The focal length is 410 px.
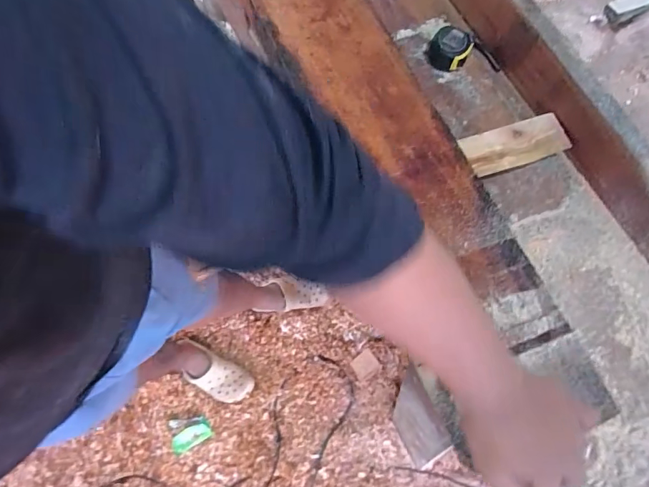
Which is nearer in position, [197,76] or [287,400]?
[197,76]

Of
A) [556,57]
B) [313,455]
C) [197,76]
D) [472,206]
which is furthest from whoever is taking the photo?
[313,455]

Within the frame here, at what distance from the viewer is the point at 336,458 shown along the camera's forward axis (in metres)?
1.188

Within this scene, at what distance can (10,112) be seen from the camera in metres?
0.116

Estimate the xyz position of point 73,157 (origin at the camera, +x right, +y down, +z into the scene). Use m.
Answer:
(-0.081, -0.027, 0.131)

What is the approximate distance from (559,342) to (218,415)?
3.341 ft

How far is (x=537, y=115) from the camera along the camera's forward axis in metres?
0.669

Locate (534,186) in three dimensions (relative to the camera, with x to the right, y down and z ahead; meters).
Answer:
(0.333, -0.090, 0.648)

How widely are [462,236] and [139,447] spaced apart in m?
1.182

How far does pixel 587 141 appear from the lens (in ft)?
2.024

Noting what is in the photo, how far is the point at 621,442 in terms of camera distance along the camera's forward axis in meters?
0.545

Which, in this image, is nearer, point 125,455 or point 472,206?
point 472,206

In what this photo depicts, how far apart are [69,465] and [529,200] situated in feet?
4.653

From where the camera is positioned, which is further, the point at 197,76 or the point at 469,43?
the point at 469,43

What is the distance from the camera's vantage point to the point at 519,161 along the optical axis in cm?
62.1

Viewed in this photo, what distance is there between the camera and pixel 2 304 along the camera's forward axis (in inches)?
7.61

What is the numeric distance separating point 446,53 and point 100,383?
27.92 inches

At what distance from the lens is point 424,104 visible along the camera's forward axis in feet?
1.874

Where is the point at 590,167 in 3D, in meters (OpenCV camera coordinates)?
(0.412, -0.117, 0.632)

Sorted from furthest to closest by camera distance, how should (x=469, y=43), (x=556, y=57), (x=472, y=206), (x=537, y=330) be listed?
1. (x=469, y=43)
2. (x=556, y=57)
3. (x=472, y=206)
4. (x=537, y=330)

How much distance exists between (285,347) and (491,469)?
36.06 inches

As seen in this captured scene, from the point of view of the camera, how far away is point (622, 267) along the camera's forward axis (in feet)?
2.006

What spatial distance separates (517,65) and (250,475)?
121.4cm
